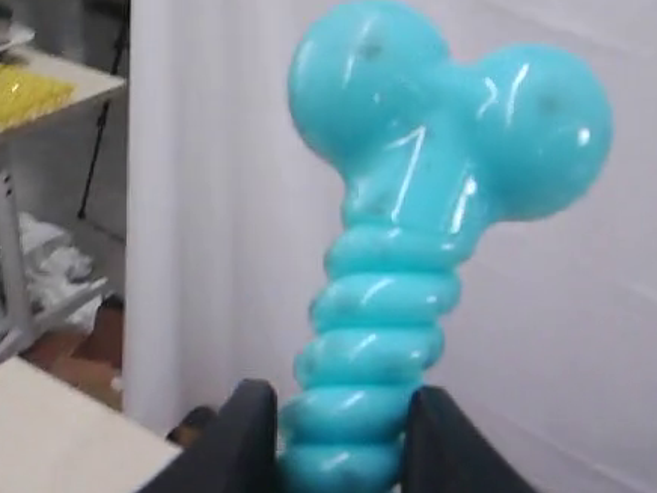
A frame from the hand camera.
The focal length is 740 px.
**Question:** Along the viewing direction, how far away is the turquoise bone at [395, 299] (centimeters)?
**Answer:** 11.4 centimetres.

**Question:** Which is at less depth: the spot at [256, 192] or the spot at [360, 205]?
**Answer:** The spot at [360, 205].

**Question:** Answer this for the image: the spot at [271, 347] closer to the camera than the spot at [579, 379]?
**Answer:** No.

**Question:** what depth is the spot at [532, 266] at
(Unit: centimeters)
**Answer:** 100.5 centimetres.

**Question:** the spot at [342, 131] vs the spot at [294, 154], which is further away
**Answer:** The spot at [294, 154].

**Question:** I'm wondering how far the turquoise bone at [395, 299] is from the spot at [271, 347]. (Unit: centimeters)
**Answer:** 117.7 centimetres.

